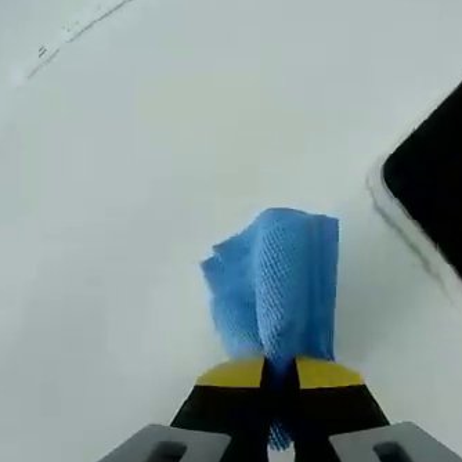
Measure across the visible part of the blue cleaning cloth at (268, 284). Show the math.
Physical size ≈ 6.2 cm
Edge pixels: (265, 357), (272, 209)
Size in pixels = √((272 − 265)² + (357 − 209)²) = 148 px
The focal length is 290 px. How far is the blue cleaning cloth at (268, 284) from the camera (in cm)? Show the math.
Depth = focal length × physical size / size in pixels = 290 × 6.2 / 148 = 12.1 cm
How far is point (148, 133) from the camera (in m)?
0.176
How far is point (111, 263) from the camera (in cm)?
16.1
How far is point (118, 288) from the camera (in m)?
0.158
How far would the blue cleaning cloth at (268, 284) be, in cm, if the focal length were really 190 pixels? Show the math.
Depth = focal length × physical size / size in pixels = 190 × 6.2 / 148 = 8.0 cm
